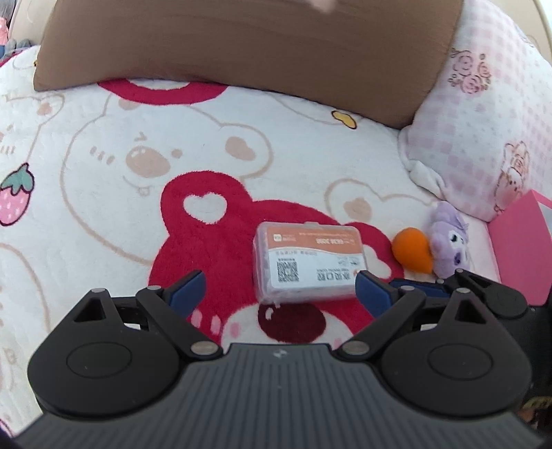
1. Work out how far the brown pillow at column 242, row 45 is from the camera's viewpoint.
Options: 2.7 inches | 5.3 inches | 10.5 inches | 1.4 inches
10.5 inches
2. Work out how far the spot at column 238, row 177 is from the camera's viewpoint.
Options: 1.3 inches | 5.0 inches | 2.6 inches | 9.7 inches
9.7 inches
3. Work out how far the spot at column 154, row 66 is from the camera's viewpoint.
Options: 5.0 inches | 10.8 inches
10.8 inches
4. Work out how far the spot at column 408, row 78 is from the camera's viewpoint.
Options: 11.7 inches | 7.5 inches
11.7 inches
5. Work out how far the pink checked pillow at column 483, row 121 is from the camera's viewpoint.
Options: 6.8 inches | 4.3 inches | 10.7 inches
10.7 inches
